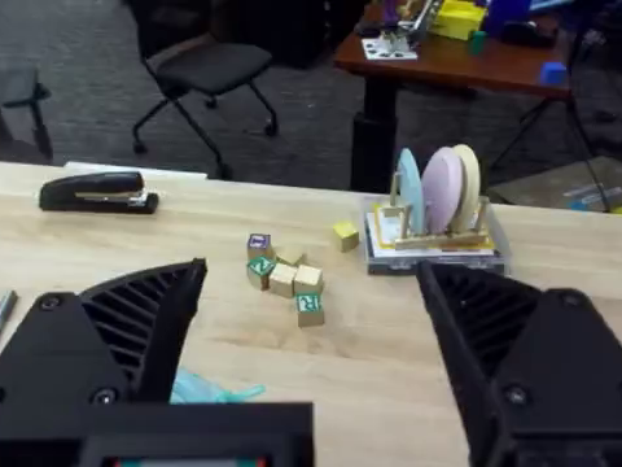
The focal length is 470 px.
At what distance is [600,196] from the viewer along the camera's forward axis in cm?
193.3

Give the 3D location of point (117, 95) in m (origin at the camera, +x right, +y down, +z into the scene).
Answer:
(-1.195, -0.853, 2.905)

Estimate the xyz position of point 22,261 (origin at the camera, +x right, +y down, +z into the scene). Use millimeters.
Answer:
(-412, 40, 675)

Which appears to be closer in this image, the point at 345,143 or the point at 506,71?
the point at 506,71

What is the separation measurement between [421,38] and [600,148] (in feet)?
4.873

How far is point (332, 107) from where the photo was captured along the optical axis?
282.0 centimetres

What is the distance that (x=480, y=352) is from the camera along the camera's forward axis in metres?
0.130

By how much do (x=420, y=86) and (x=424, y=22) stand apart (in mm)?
1595

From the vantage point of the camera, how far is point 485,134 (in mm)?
2581

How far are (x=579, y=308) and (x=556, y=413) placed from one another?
0.138ft

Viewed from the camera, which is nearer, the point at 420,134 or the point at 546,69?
the point at 546,69

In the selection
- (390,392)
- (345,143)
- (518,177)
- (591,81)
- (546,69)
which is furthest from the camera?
(591,81)

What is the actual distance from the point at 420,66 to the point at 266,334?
110.1cm

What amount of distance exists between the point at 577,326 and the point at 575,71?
3537 mm

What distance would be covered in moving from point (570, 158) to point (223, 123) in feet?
6.029

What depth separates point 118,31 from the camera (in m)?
3.652

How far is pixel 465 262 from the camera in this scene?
0.632 m

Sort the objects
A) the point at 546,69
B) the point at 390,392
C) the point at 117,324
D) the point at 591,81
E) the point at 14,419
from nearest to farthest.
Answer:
the point at 14,419 < the point at 117,324 < the point at 390,392 < the point at 546,69 < the point at 591,81

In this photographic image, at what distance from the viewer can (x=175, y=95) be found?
86.25 inches

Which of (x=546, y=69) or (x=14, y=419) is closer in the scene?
(x=14, y=419)

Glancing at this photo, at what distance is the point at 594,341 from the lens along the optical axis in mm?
122

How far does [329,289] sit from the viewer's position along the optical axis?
2.090 ft

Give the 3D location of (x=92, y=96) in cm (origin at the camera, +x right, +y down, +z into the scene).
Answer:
(-134.1, -84.1, 289.1)
